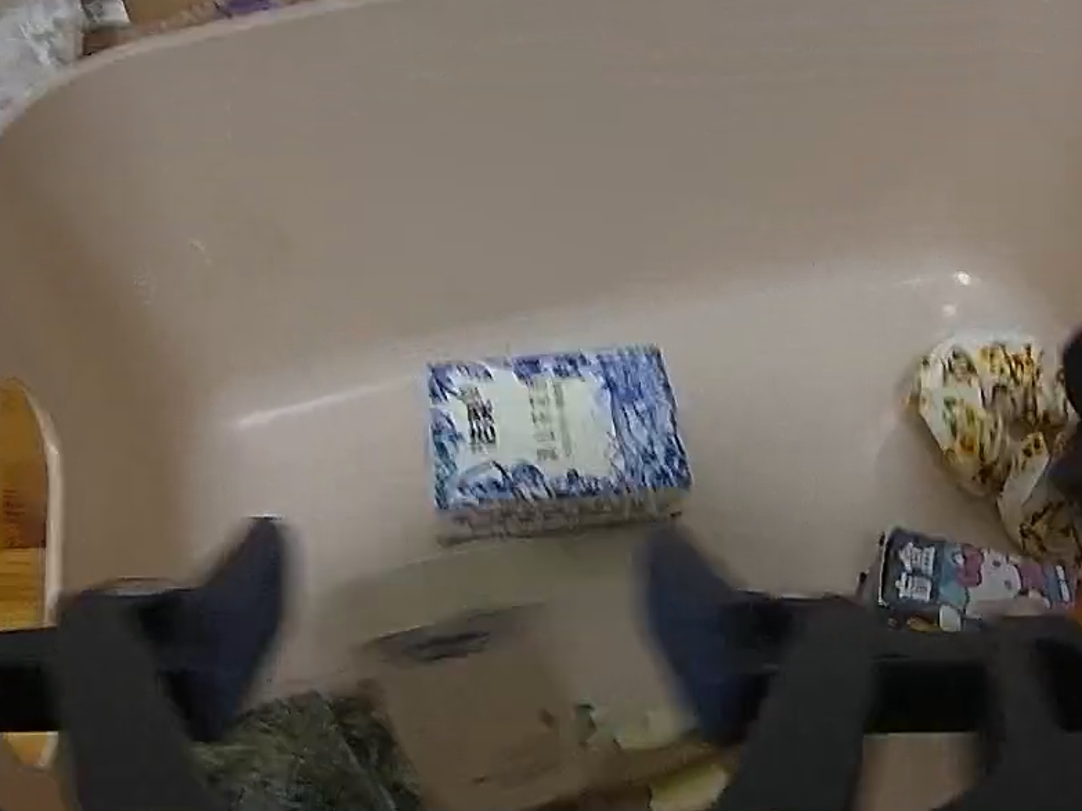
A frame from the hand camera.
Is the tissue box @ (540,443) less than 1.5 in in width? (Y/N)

N

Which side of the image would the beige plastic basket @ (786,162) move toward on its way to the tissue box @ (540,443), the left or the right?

left

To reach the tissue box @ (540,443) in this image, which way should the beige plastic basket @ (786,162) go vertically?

down

